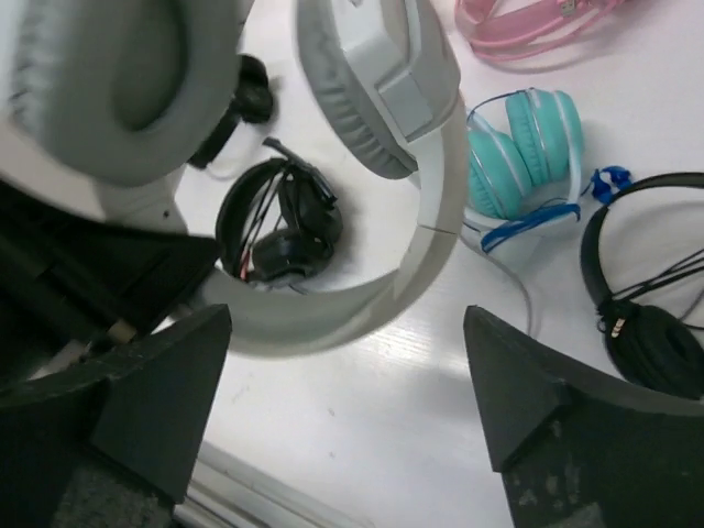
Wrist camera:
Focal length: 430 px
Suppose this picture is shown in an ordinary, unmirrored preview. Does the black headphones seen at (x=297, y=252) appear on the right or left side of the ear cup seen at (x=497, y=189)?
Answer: left
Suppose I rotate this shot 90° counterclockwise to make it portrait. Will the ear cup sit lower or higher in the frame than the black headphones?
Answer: higher
